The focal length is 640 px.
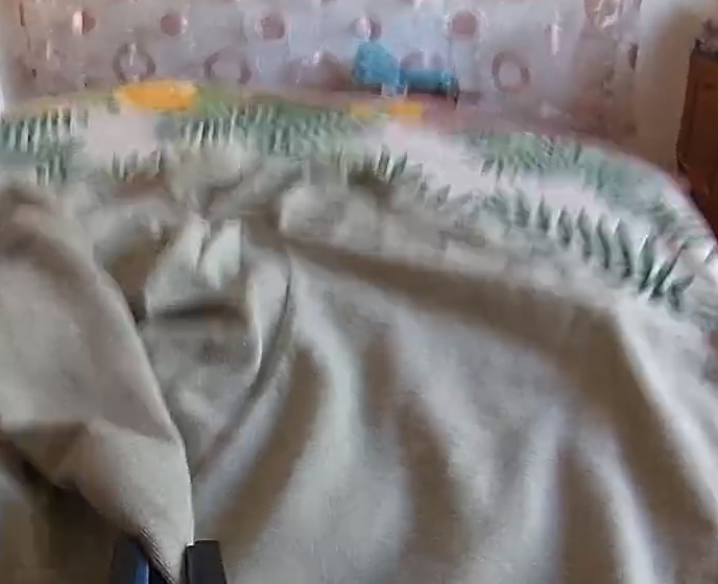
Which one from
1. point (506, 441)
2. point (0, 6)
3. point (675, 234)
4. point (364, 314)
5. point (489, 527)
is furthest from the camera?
point (0, 6)

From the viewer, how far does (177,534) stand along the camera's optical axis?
11.4 cm

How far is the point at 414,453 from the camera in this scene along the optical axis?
0.572 ft

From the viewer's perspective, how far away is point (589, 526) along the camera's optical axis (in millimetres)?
158

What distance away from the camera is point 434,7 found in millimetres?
1893

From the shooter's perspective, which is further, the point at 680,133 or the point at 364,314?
the point at 680,133

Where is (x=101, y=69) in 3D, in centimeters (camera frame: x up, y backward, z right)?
(79.7, -203.0, -82.8)

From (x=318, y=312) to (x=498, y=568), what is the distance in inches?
4.41

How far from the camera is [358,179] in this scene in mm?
331

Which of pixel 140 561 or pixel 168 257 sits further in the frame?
pixel 168 257

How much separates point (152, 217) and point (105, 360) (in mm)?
121

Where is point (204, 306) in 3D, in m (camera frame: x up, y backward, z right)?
(-0.005, -0.217, -0.053)

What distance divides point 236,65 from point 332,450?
6.673ft

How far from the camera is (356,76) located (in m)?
1.980

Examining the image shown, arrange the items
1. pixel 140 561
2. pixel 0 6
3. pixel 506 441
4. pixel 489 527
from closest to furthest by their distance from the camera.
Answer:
1. pixel 140 561
2. pixel 489 527
3. pixel 506 441
4. pixel 0 6

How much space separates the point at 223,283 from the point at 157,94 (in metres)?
1.235

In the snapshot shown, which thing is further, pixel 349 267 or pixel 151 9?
pixel 151 9

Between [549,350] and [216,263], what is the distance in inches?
4.87

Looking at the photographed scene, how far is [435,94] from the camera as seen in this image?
1906mm

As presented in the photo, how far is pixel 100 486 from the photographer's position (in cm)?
12.2

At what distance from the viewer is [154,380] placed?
0.542 feet

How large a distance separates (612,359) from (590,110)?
6.474ft

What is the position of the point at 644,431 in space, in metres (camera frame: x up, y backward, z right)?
(-0.038, -0.188, 0.092)
